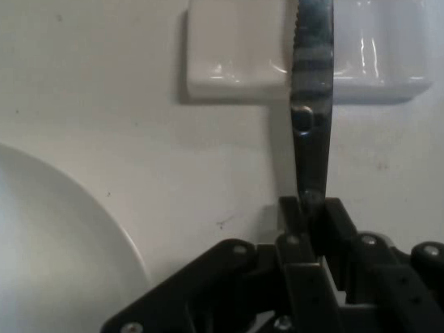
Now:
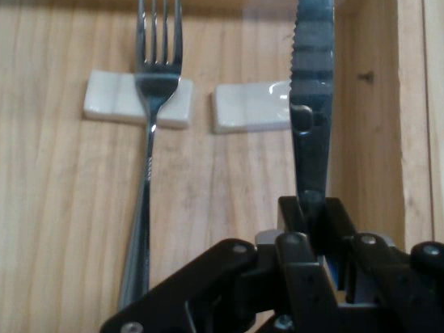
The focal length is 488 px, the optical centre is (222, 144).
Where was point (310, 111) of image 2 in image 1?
moved
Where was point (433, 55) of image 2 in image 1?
out of view
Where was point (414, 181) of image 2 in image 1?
out of view
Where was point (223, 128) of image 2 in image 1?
out of view
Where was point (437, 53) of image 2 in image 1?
out of view
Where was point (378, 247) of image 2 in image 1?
on the gripper
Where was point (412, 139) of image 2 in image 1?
out of view
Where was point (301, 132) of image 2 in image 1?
moved
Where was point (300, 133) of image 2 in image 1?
moved
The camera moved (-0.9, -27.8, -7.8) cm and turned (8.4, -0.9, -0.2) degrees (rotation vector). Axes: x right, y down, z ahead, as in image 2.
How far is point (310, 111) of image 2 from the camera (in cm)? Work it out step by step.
Same point in image 1: it moved, so can't triangulate
Depth ≈ 16.9 cm
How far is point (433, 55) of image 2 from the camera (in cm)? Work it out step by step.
Same point in image 1: out of view, so can't triangulate
Depth ≈ 27.5 cm
